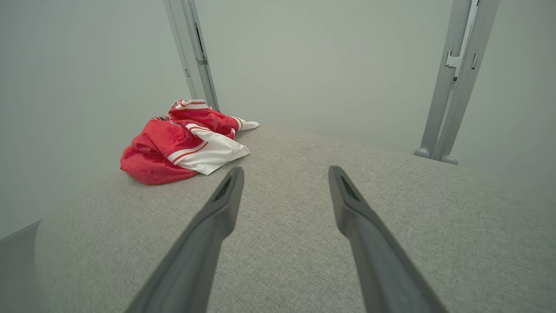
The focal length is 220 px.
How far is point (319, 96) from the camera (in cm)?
77.0
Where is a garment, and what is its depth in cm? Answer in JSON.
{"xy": [184, 144], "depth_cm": 36.8}
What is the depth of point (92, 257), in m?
0.261
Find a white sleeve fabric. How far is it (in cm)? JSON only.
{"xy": [220, 150], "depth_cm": 36.4}
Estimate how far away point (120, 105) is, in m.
0.863
